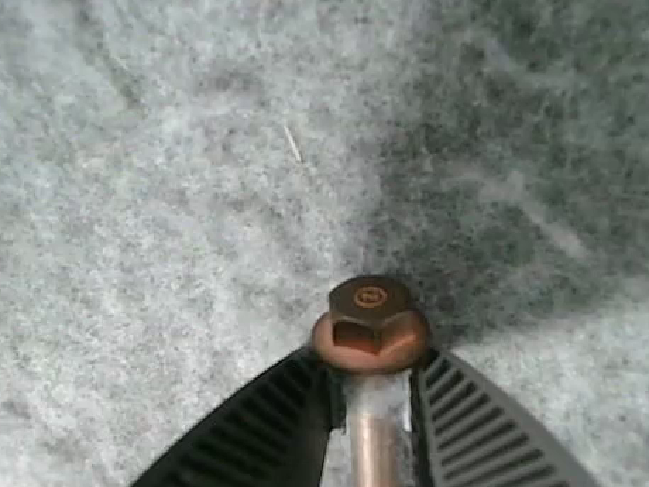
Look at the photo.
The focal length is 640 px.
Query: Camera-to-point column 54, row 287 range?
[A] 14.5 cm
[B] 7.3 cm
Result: [A] 14.5 cm
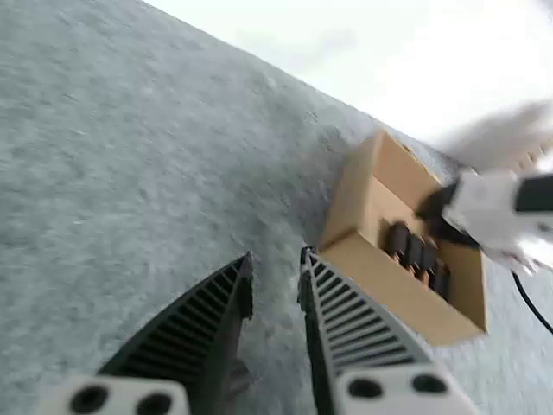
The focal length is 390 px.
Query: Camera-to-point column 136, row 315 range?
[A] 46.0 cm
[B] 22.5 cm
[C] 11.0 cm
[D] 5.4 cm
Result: [B] 22.5 cm
